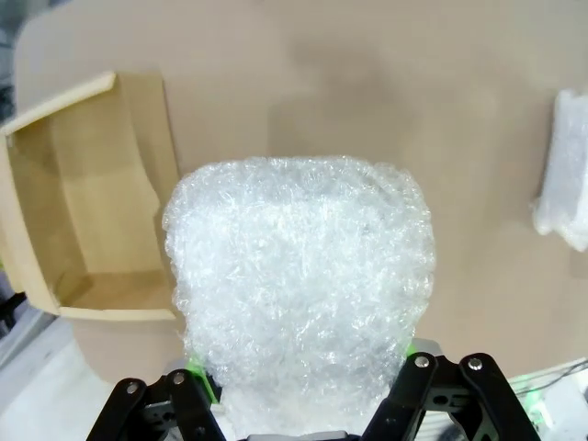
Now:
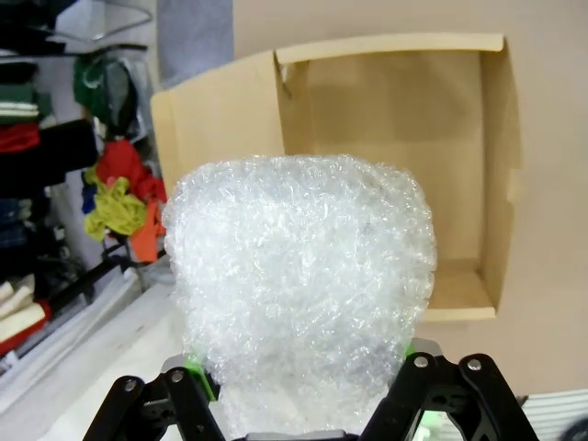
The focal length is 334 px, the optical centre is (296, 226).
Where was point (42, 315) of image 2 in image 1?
out of view
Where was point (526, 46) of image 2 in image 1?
[210, 62]
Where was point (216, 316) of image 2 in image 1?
moved
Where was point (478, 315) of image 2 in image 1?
[158, 314]
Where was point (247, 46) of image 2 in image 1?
[27, 110]
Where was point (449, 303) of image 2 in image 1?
[141, 304]
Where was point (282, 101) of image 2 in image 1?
[18, 158]
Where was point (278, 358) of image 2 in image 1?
moved
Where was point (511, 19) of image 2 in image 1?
[195, 41]
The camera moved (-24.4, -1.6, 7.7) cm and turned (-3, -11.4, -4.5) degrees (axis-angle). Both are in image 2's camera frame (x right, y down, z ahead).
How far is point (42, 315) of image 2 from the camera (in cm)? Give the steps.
Match in image 1: out of view, so can't triangulate
Depth ≈ 93.4 cm
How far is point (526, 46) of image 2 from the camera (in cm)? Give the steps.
Match in image 1: (210, 62)
Lens distortion: too large to triangulate
Depth ≈ 24.2 cm
